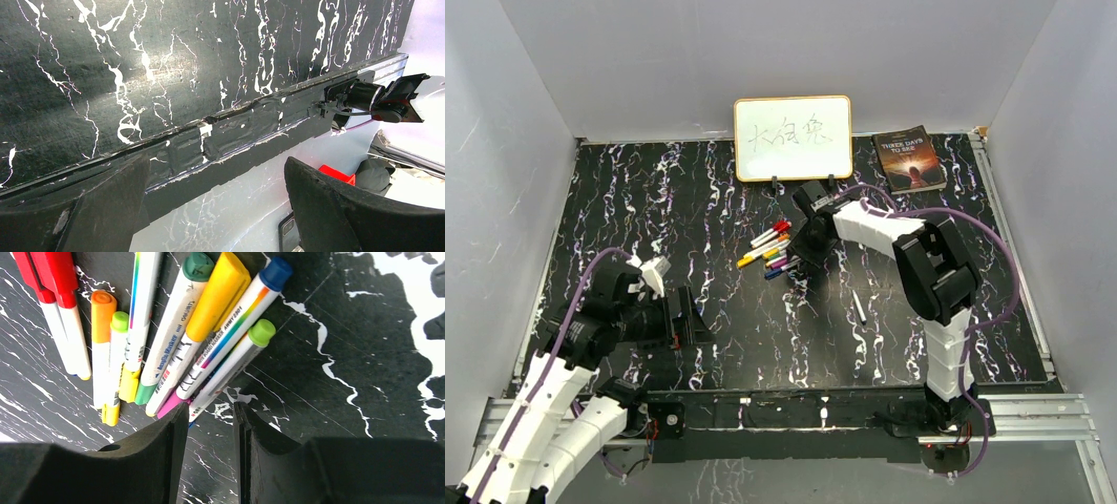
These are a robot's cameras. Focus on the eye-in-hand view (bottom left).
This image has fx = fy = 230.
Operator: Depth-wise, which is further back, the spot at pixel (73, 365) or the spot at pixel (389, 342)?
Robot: The spot at pixel (73, 365) is further away.
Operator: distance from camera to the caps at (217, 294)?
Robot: About 8.8 cm.
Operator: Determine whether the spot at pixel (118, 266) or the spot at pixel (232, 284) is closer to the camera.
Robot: The spot at pixel (232, 284) is closer to the camera.
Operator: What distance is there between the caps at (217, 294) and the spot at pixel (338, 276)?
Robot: Roughly 4.4 cm.
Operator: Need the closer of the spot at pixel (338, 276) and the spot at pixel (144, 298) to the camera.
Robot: It looks like the spot at pixel (338, 276) is nearer.
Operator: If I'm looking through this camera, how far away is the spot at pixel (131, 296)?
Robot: 10.7 cm or so.
